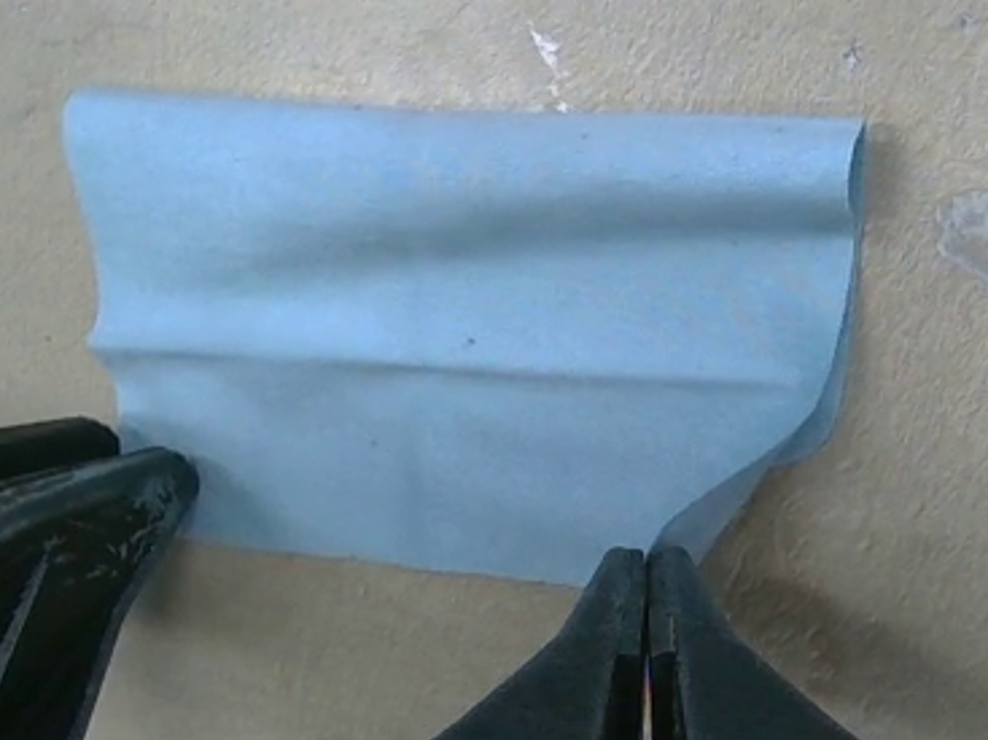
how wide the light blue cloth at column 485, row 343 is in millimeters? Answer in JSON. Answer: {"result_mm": 75}
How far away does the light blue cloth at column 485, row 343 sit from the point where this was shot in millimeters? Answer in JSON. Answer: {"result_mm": 171}
